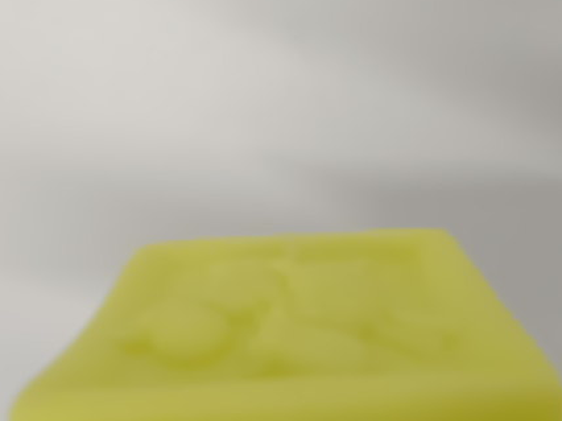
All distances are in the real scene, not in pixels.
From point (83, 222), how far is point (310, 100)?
0.243ft

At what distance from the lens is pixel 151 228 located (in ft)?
0.64

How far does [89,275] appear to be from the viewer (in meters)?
0.20

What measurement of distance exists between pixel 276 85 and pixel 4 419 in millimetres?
135

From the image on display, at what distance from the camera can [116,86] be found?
0.18 metres

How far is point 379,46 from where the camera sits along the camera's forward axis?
0.18 m

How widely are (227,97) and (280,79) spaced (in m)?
0.01

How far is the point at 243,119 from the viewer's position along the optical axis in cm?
18.6

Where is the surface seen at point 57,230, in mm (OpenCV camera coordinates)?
(-65, 6, 196)

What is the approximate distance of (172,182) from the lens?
19.2cm

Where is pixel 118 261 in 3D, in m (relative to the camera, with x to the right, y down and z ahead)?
(-0.048, 0.015, 0.198)

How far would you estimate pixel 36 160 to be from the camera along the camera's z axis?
191 millimetres

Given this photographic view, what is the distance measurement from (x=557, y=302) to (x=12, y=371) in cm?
16.7

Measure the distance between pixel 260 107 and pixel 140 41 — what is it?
0.04 meters

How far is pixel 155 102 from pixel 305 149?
43mm

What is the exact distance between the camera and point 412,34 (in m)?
0.18

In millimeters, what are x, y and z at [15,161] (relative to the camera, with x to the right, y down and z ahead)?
(-74, -14, 192)

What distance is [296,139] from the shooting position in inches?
7.38
